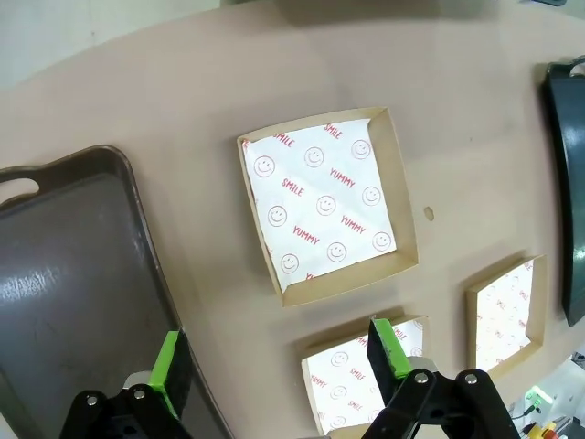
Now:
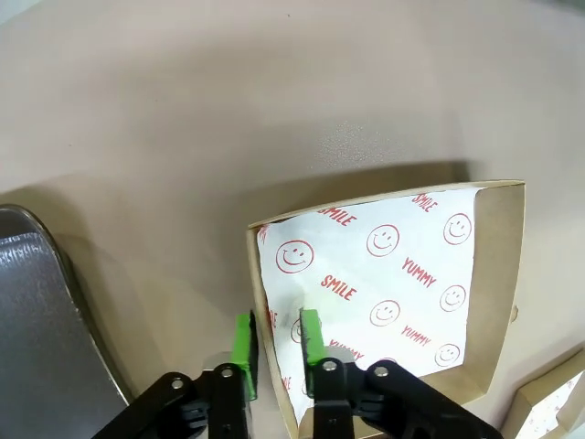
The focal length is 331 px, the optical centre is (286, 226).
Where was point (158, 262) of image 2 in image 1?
[188, 181]
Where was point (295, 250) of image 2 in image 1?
[264, 162]
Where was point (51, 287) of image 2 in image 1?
[116, 207]
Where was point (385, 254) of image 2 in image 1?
[317, 166]
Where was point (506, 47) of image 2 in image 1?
[377, 45]
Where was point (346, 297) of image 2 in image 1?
[299, 194]
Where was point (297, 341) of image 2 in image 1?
[273, 225]
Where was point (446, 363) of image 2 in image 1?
[383, 248]
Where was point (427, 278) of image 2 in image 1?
[348, 181]
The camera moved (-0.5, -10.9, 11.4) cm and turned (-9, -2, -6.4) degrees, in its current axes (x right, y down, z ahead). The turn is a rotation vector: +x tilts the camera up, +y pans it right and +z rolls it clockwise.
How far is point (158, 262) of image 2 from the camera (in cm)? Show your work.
Same point in image 1: (188, 181)
Lens distortion: too large to triangulate
Depth ≈ 15.8 cm
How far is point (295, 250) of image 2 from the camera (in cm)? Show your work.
Same point in image 1: (264, 162)
Lens distortion: small
With the camera's turn undone = (264, 162) rotated by (9, 2, 6.4) degrees = (285, 105)
Shift in y = 105 - 250 = -145 px
Pixels from centre = 105 - 226 = -121 px
Depth = (focal length × move down - pixels from centre × move ahead) / shift = (331 × (-10.9) - (-121) × 11.4) / (-145) = (-3607.9 - (-1379.4)) / (-145) = -2228.5 / (-145) = 15.4 cm
